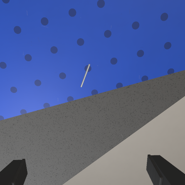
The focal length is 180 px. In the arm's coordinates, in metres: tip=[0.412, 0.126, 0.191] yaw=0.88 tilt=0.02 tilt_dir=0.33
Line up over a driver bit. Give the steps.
Driver bit: at (85, 75)
Where the gripper would land: (80, 71)
Error right in the image ≈ 0.009 m
Error up in the image ≈ -0.007 m
Image right, in the arm's axes = (cos(yaw), sin(yaw)) = (cos(0.88), sin(0.88)) = (0.637, 0.771)
Image up, in the arm's axes = (-sin(yaw), cos(yaw)) = (-0.771, 0.637)
Move = error right · image right + error up · image up = 0.009 · (0.637, 0.771) + (-0.007) · (-0.771, 0.637) = (0.011, 0.002) m
Goal = tip + move = (0.412, 0.126) + (0.011, 0.002) = (0.423, 0.128) m
Distance to move = √(0.011² + 0.002²) = 0.011 m
Already lined up (within 0.02 m)? 0.011 < 0.02, so yes
